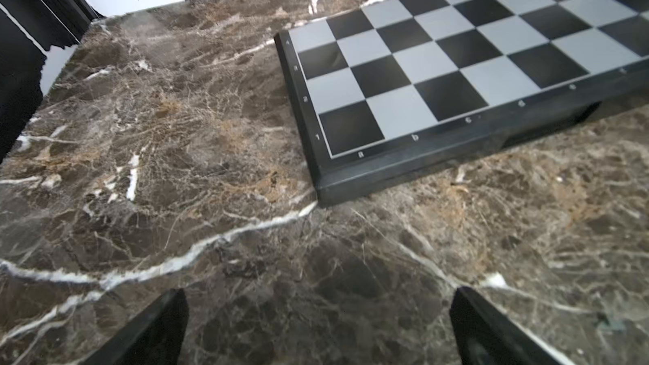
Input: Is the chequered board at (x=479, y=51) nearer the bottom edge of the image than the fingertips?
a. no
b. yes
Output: a.
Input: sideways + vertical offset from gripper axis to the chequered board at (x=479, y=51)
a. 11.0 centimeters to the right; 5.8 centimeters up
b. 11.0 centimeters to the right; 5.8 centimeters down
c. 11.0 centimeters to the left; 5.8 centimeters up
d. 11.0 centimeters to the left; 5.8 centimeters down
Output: a.
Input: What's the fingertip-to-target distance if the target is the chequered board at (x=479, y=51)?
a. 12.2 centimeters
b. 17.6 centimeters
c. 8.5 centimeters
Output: b.
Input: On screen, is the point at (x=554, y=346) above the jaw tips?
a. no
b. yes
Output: a.
